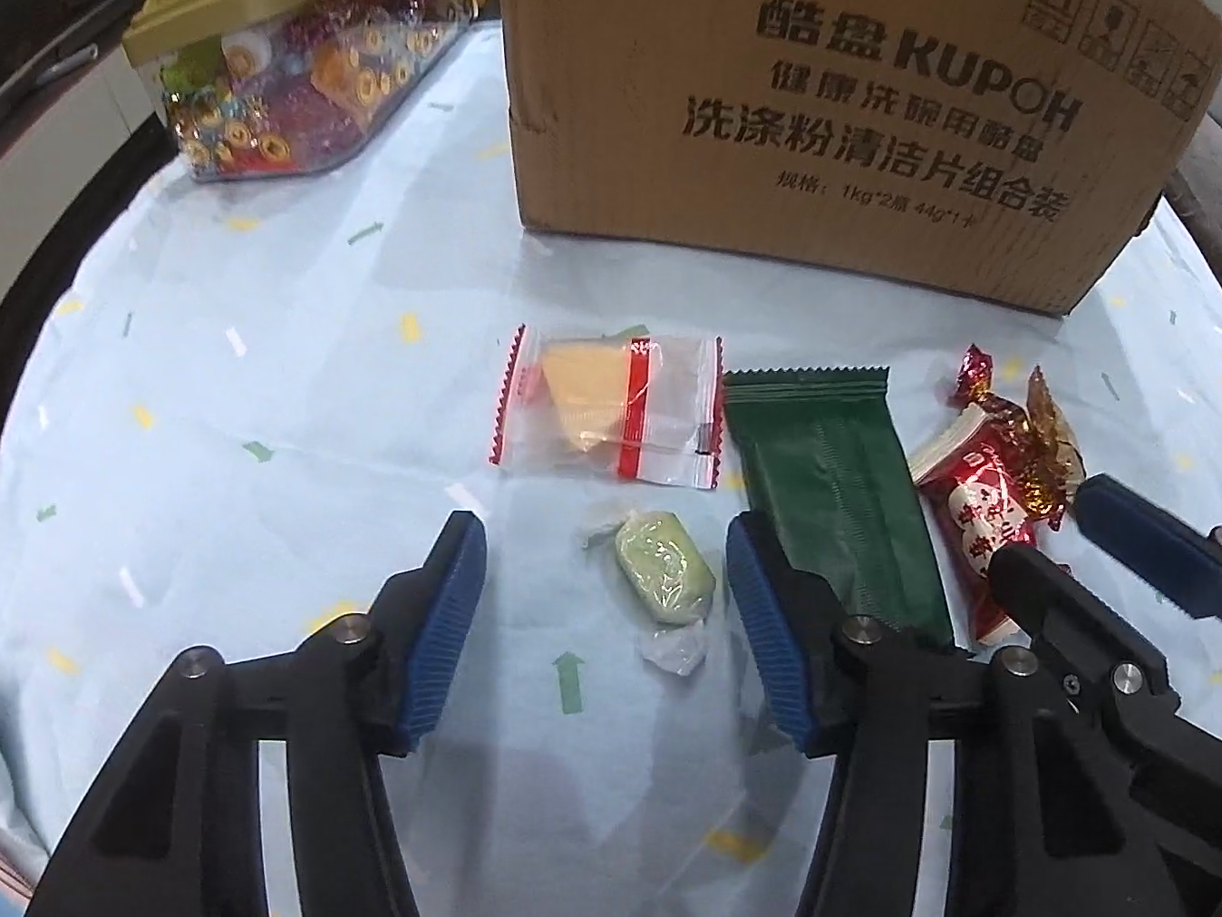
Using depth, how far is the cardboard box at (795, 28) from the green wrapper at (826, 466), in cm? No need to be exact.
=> Roughly 11 centimeters.
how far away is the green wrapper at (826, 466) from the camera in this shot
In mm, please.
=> The camera is 136 millimeters from the green wrapper at (826, 466).
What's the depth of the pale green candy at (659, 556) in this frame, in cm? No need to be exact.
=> It's roughly 13 centimeters from the lens.
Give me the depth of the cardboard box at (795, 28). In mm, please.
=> It's about 114 millimeters away.
